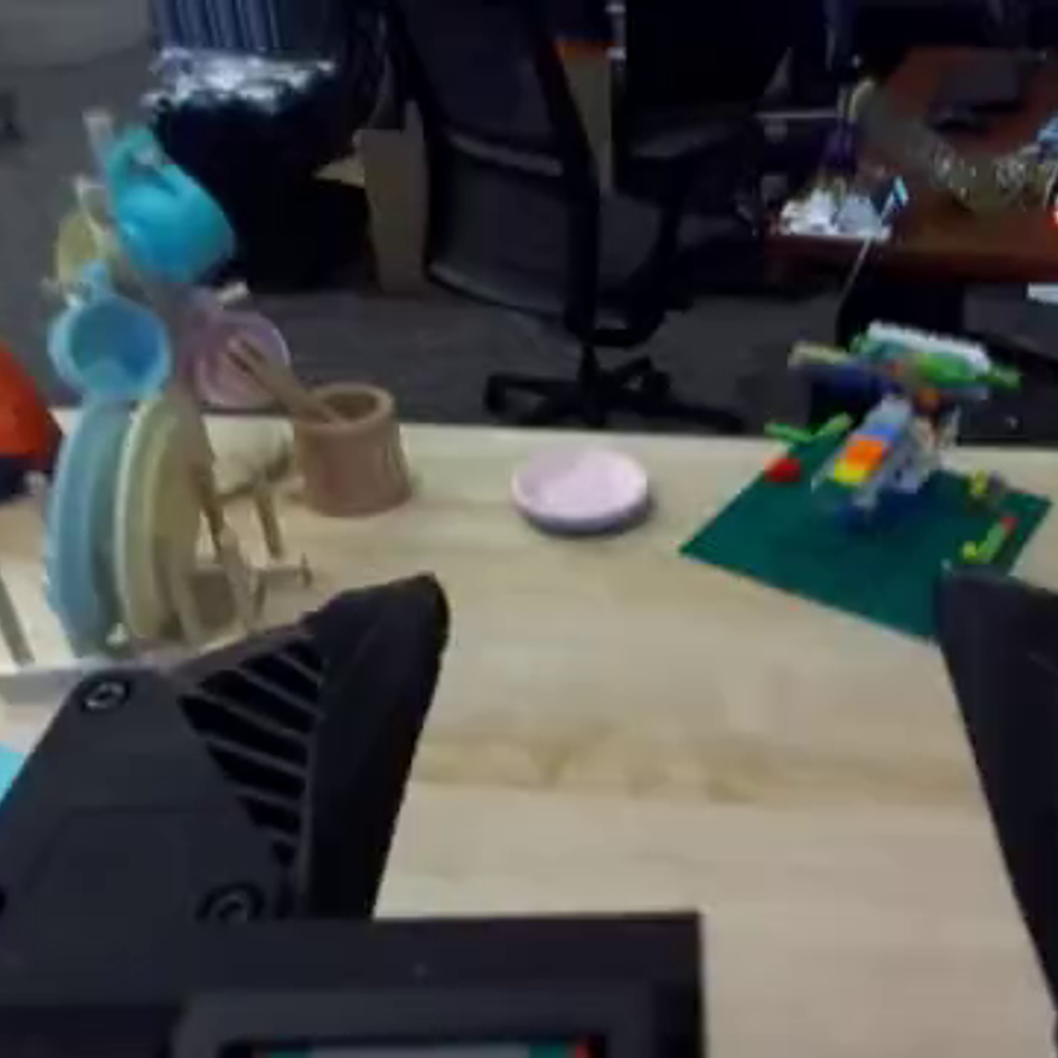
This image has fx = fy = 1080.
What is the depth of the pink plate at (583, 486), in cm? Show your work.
Physical size ≈ 7.8 cm
Edge pixels: (512, 490), (648, 490)
Size in pixels = 648 - 512 = 136 px
Depth = focal length · physical size / size in pixels = 1080 · 7.8 / 136 = 61.9 cm
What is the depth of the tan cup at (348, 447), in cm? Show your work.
Physical size ≈ 7.9 cm
Edge pixels: (337, 387), (361, 514)
Size in pixels = √((361 - 337)² + (514 - 387)²) = 129 px
Depth = focal length · physical size / size in pixels = 1080 · 7.9 / 129 = 66.1 cm
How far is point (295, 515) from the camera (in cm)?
62.3
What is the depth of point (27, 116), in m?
5.070
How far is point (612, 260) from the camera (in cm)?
203.0
